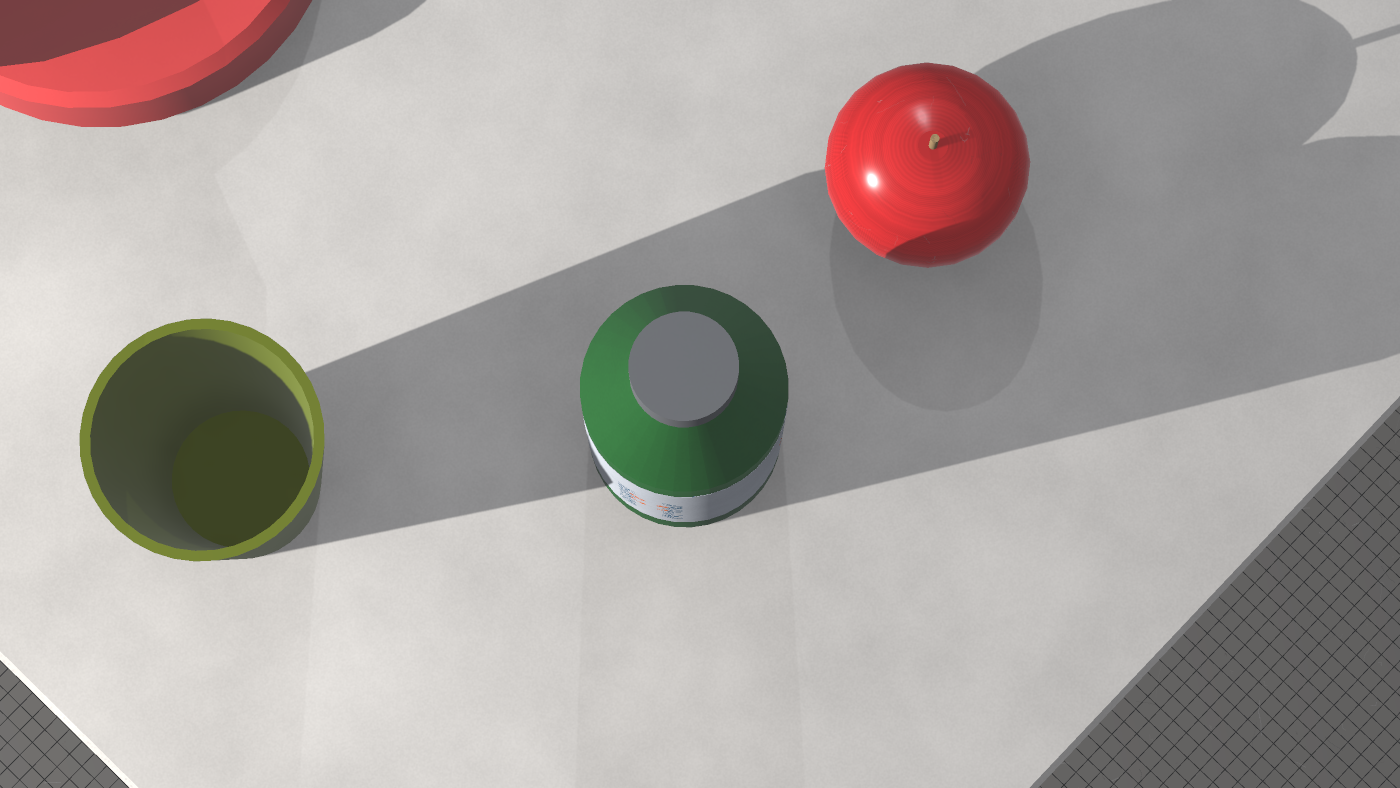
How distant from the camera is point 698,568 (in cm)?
114.8

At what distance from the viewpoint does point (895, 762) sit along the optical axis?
44.86 inches

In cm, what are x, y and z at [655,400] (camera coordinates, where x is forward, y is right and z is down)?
(102.2, -1.2, 0.2)

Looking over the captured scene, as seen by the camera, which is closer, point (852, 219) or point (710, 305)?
point (710, 305)

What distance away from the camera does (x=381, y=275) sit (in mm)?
1161

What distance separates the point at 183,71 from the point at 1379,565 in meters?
1.060

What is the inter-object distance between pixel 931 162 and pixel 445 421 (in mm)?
170

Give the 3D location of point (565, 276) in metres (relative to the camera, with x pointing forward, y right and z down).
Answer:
(1.161, -0.041, -0.036)

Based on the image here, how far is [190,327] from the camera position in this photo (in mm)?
1062

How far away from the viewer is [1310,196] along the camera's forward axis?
116.4cm

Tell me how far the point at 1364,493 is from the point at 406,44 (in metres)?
0.995

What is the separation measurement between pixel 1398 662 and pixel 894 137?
998 millimetres

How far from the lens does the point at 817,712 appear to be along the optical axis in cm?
114.2

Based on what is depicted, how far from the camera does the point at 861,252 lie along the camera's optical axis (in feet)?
3.812

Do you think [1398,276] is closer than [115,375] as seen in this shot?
No

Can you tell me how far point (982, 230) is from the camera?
1120 millimetres

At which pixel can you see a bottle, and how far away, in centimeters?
(684, 404), 102.1 centimeters
